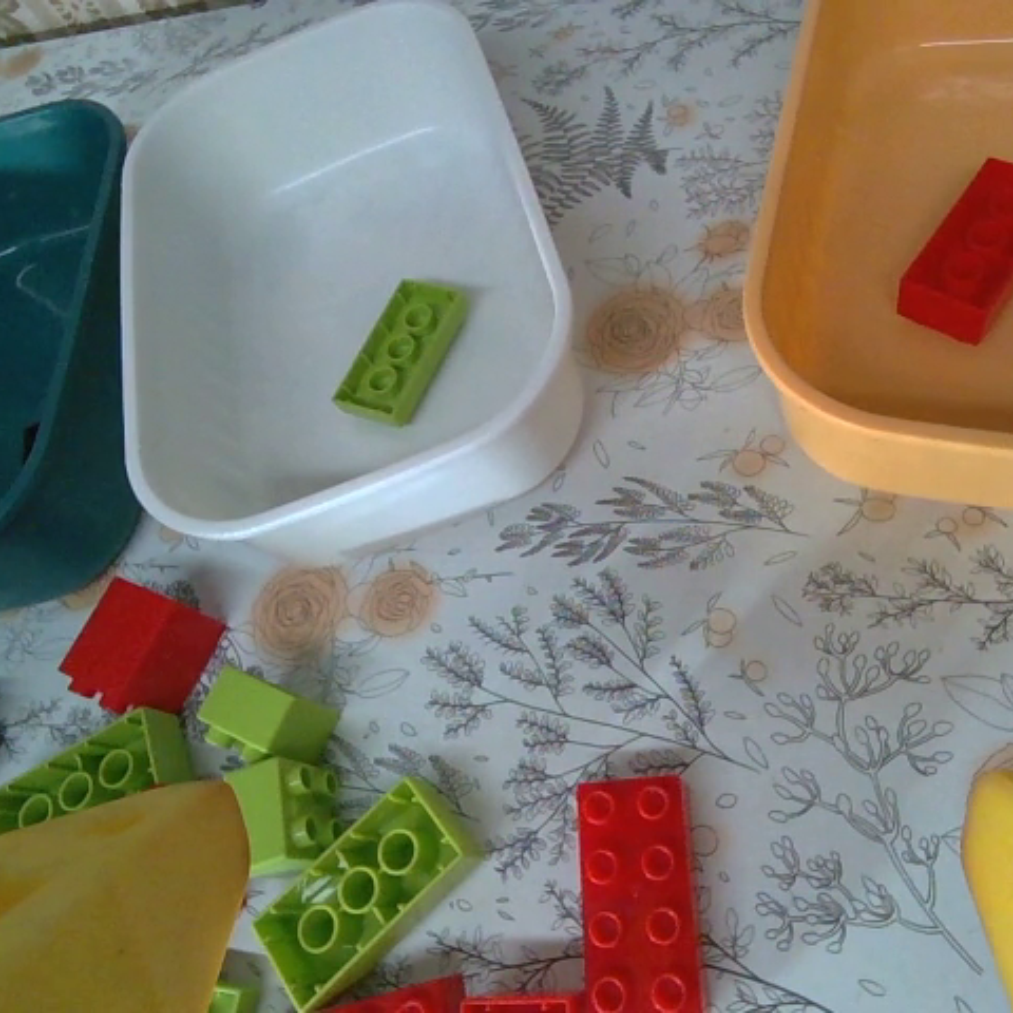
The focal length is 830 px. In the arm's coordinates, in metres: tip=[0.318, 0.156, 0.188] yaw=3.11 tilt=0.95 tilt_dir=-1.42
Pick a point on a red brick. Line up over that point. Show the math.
Red brick: at (638, 887)
Going straight down, the gripper lands at: (744, 891)
Gap right in the image ≈ -0.028 m
Gap up in the image ≈ 0.000 m
Image right, in the arm's axes = (cos(yaw), sin(yaw)) = (cos(3.11), sin(3.11)) = (-1.000, 0.032)
Image up, in the arm's axes = (-sin(yaw), cos(yaw)) = (-0.032, -1.000)
Move = gap right × image right + gap up × image up = -0.028 × (-1.000, 0.032) + 0.000 × (-0.032, -1.000) = (0.028, -0.001) m
Goal = tip + move = (0.318, 0.156) + (0.028, -0.001) = (0.346, 0.155) m
Distance to move = √(0.028² + (-0.001)²) = 0.028 m
Lined up before the move (within 0.02 m)? 0.028 ≥ 0.02, so no
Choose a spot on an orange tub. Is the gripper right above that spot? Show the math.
Orange tub: at (948, 448)
Going straight down, the gripper lands at: (744, 891)
Gap right in the image ≈ 0.070 m
Gap up in the image ≈ 0.102 m
Image right, in the arm's axes = (cos(yaw), sin(yaw)) = (cos(3.11), sin(3.11)) = (-1.000, 0.032)
Image up, in the arm's axes = (-sin(yaw), cos(yaw)) = (-0.032, -1.000)
Move = gap right × image right + gap up × image up = 0.070 × (-1.000, 0.032) + 0.102 × (-0.032, -1.000) = (-0.073, -0.100) m
Goal = tip + move = (0.318, 0.156) + (-0.073, -0.100) = (0.245, 0.056) m
Distance to move = √((-0.073)² + (-0.100)²) = 0.124 m
Lined up (within 0.02 m)? 0.124 ≥ 0.02, so no
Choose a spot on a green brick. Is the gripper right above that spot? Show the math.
Green brick: at (402, 351)
Going straight down, the gripper lands at: (744, 891)
Gap right in the image ≈ -0.121 m
Gap up in the image ≈ 0.208 m
Image right, in the arm's axes = (cos(yaw), sin(yaw)) = (cos(3.11), sin(3.11)) = (-1.000, 0.032)
Image up, in the arm's axes = (-sin(yaw), cos(yaw)) = (-0.032, -1.000)
Move = gap right × image right + gap up × image up = -0.121 × (-1.000, 0.032) + 0.208 × (-0.032, -1.000) = (0.114, -0.212) m
Goal = tip + move = (0.318, 0.156) + (0.114, -0.212) = (0.432, -0.056) m
Distance to move = √(0.114² + (-0.212)²) = 0.241 m
Lined up (within 0.02 m)? 0.241 ≥ 0.02, so no
